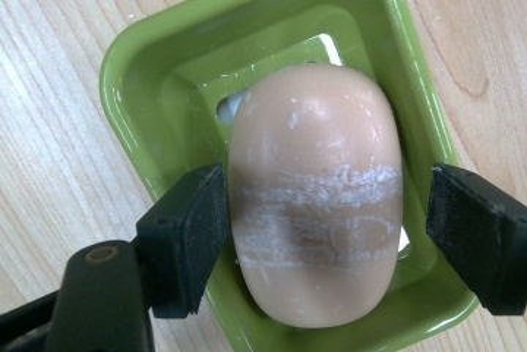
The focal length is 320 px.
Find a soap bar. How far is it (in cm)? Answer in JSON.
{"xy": [315, 179], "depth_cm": 8.1}
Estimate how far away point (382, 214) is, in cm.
8.5
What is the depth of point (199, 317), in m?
0.140
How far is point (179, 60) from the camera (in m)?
0.105
